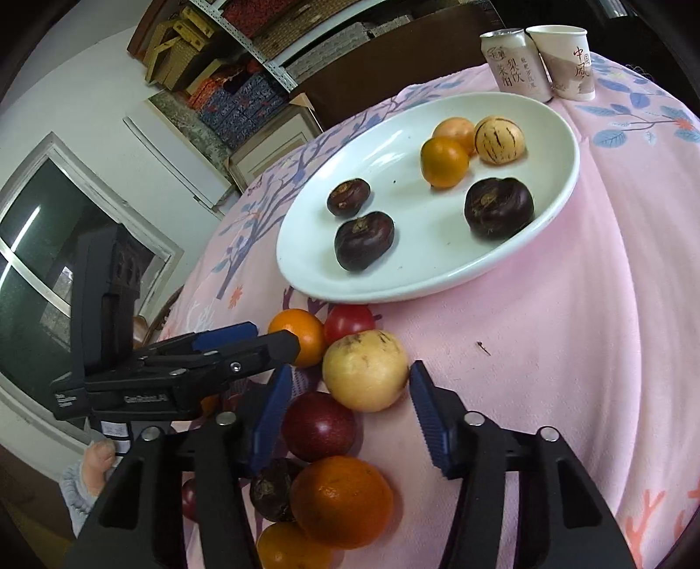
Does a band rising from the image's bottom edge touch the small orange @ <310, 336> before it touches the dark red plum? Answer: No.
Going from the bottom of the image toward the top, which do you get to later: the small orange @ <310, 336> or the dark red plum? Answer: The small orange.
